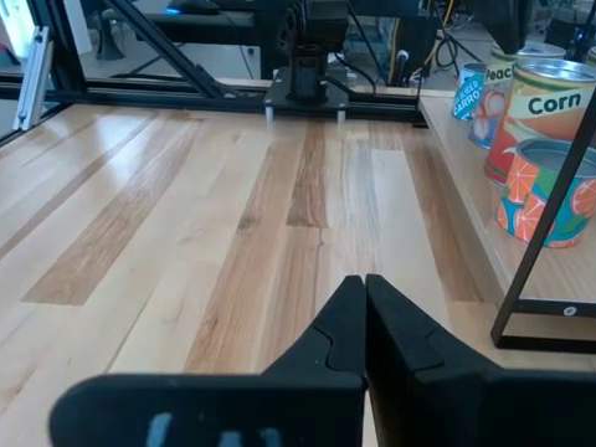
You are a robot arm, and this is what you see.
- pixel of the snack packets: Not in the image.
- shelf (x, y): (564, 292)
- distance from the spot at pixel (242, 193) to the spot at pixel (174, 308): 170 mm.
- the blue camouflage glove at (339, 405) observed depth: Can't see any blue camouflage glove.
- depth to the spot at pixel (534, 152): 299 mm.
